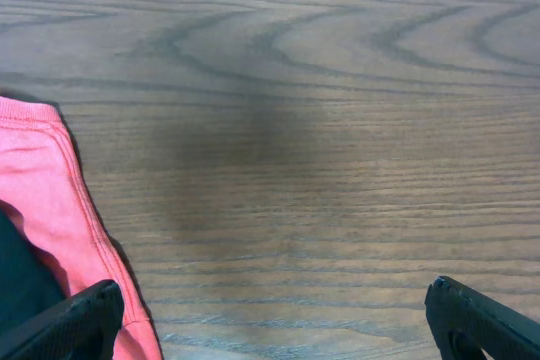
Compared with the jaws, the black cloth garment at (5, 285) is off to the left.
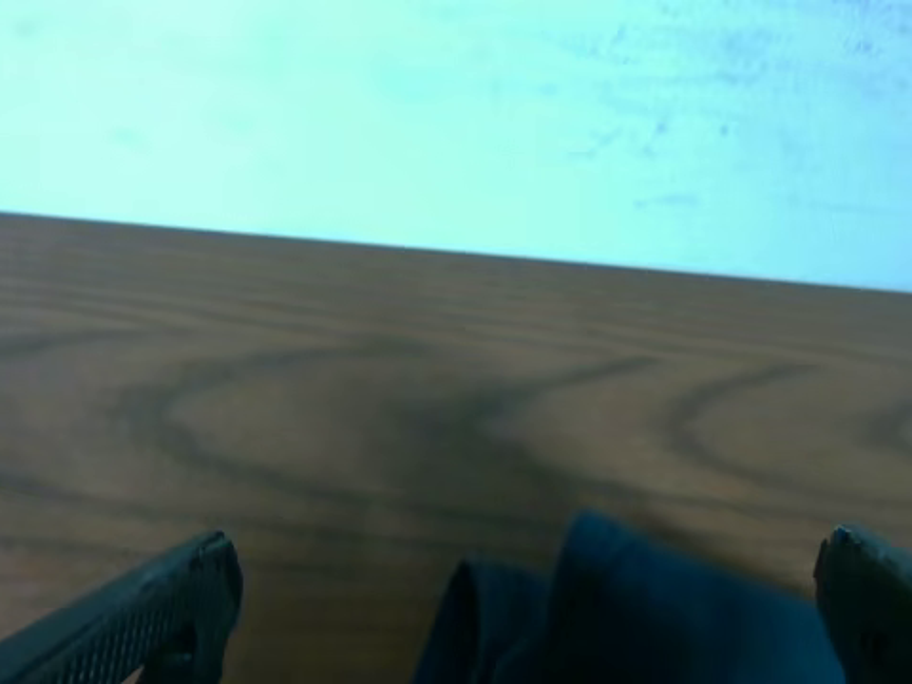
Compared with the jaws, the navy fabric at (637, 616) is off to the right.
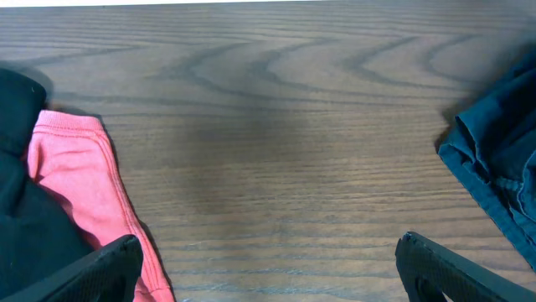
Compared with the jaws, the coral-red cloth garment at (71, 162) is off to the left.
